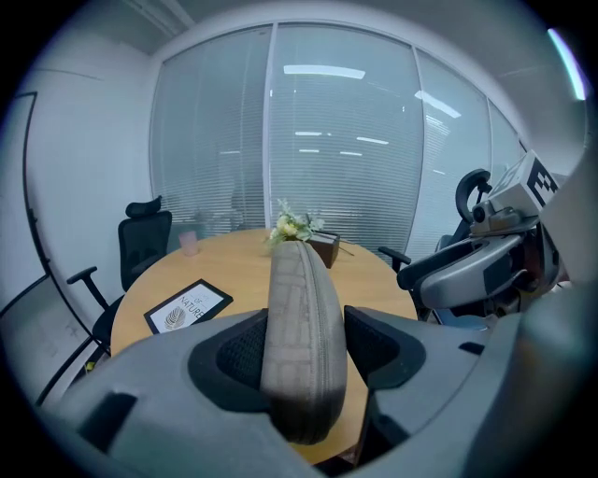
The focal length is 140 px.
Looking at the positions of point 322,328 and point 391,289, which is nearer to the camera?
point 322,328

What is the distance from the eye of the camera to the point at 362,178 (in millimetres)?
827

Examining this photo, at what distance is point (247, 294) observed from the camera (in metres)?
0.355

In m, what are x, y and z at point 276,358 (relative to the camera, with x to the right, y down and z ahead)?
(-0.017, 0.075, 0.073)

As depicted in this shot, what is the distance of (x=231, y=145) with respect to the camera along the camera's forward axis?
2.485 feet

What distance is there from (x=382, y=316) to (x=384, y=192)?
987 millimetres

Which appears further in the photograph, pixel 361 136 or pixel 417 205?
pixel 417 205

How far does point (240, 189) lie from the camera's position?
0.866m

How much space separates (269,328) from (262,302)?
275 millimetres

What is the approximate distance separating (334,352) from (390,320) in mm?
41

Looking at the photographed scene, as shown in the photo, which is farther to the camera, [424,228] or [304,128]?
[424,228]

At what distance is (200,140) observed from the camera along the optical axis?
72.8 cm

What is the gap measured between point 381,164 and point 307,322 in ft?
3.360

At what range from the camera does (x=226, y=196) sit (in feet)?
2.893

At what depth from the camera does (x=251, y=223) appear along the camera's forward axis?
95.5cm

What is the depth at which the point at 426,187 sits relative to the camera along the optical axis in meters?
0.799

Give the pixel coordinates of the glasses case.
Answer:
[300, 337]

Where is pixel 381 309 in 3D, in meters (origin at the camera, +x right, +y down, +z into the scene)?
(0.200, 0.179, 0.311)

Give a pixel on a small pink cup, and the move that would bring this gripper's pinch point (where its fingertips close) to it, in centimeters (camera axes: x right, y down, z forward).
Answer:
(190, 243), offset (-48.8, -3.7, 39.9)
